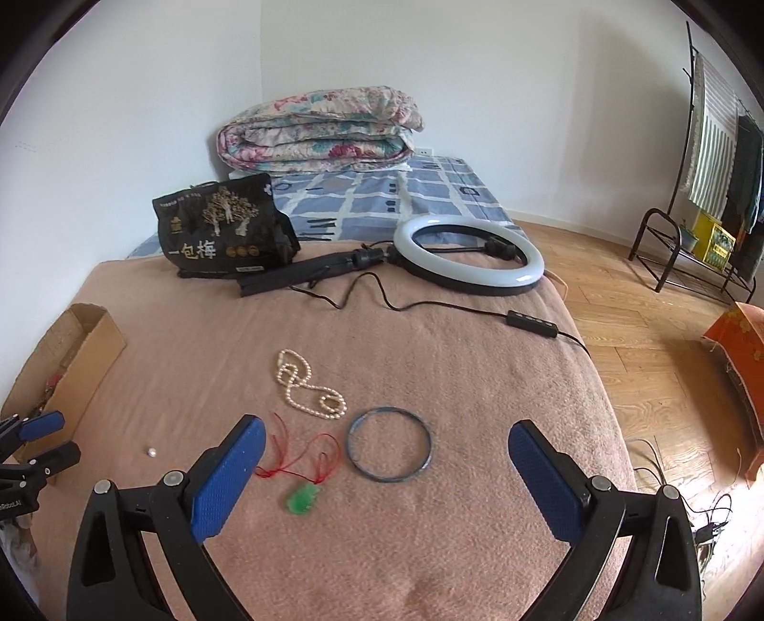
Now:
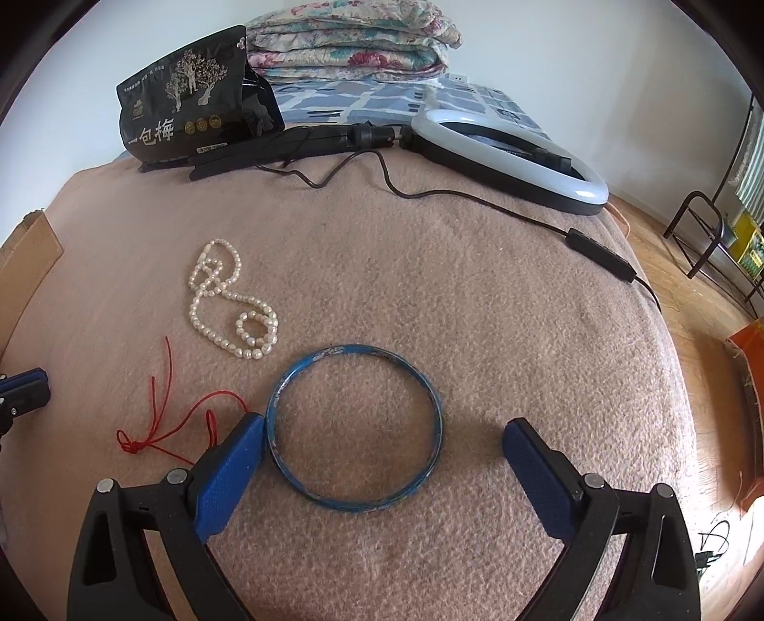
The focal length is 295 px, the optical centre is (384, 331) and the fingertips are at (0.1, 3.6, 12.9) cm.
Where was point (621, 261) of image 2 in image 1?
[546, 324]
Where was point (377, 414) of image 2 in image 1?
[402, 436]
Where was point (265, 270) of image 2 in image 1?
[326, 370]
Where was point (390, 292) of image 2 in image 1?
[399, 376]
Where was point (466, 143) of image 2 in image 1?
[433, 259]
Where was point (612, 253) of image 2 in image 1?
[538, 321]
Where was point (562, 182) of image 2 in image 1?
[503, 275]
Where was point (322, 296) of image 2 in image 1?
[364, 383]
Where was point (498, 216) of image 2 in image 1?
[458, 314]
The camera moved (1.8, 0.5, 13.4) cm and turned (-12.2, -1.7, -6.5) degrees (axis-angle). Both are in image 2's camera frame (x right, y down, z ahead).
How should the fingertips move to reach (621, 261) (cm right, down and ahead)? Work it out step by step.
Match in image 1: (546, 324)
Lens distortion: too large to triangulate
Estimated depth ≈ 17.7 cm
Right of the camera ≈ 19.4 cm
Down from the camera ≈ -5.8 cm
From the fingertips = (right, down, depth) - fingertips = (19.4, -5.8, 17.7) - (0.1, 3.6, 12.9) = (19.3, -9.4, 4.8) cm
Between the fingers? no
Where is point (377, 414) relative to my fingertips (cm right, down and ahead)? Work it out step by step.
Match in image 1: (402, 436)
Lens distortion: too large to triangulate
Estimated depth ≈ 11.3 cm
Right of the camera = (x - centre x) * depth / focal length = (377 - 384) * 11.3 / 295 = -0.3 cm
Down from the camera = (y - centre y) * depth / focal length = (414 - 331) * 11.3 / 295 = 3.2 cm
From the fingertips = (right, down, depth) - fingertips = (-0.3, 3.2, 11.3) - (0.1, 3.6, 12.9) = (-0.4, -0.4, -1.6) cm
Between the fingers? yes
